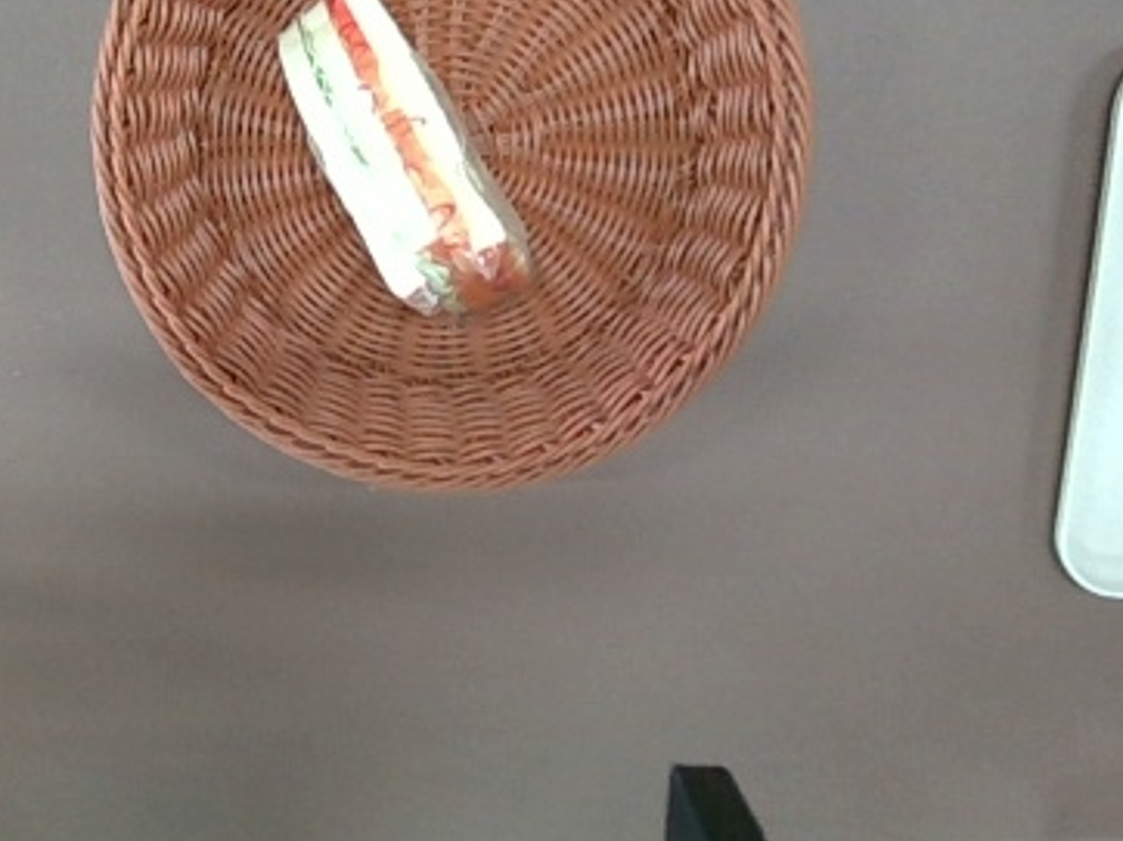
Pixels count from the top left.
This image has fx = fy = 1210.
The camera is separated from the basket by 52 cm.
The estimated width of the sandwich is 5 cm.
